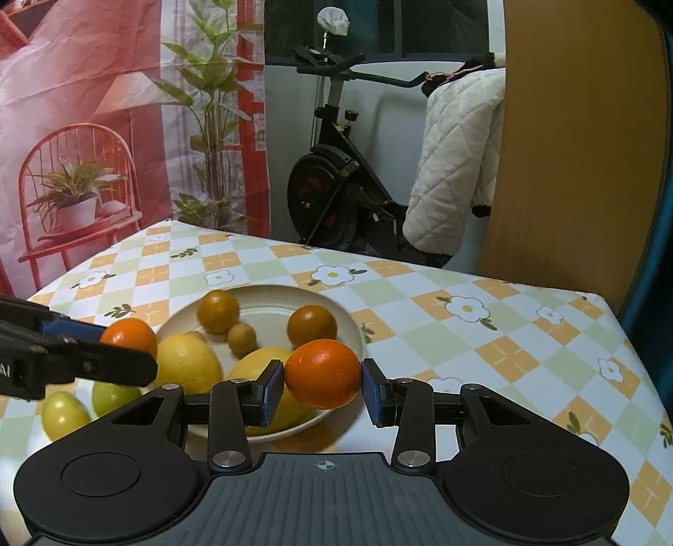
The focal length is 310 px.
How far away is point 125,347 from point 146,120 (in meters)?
0.976

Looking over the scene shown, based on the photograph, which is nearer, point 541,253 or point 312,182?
point 541,253

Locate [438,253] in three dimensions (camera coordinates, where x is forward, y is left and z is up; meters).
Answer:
(0.784, -0.305, 0.106)

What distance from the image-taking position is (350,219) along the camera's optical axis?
124.5 cm

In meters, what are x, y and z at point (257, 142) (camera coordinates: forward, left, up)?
(1.055, 0.245, 0.565)

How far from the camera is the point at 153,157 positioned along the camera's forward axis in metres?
0.840

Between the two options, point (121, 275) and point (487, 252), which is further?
point (487, 252)

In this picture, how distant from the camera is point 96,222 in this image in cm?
79.8

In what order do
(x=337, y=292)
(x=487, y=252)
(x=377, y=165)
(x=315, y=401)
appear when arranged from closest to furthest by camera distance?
1. (x=315, y=401)
2. (x=337, y=292)
3. (x=487, y=252)
4. (x=377, y=165)

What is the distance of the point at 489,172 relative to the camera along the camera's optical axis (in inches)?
24.71

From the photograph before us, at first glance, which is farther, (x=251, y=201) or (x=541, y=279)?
(x=251, y=201)

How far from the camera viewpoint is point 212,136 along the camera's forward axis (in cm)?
94.0

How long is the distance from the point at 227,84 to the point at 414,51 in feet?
2.929

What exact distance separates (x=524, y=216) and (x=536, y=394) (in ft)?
1.209

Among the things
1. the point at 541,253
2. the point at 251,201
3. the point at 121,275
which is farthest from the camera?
the point at 251,201

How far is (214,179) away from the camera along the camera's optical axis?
3.351 feet

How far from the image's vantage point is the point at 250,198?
114.2cm

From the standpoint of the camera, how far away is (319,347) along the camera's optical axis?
0.141 meters

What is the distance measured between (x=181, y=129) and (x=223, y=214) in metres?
0.363

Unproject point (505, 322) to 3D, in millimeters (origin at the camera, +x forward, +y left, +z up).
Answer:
(324, -215, -34)

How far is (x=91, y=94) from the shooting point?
59.5 centimetres

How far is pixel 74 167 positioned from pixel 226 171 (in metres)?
0.551

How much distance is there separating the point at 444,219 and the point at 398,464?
0.747 m
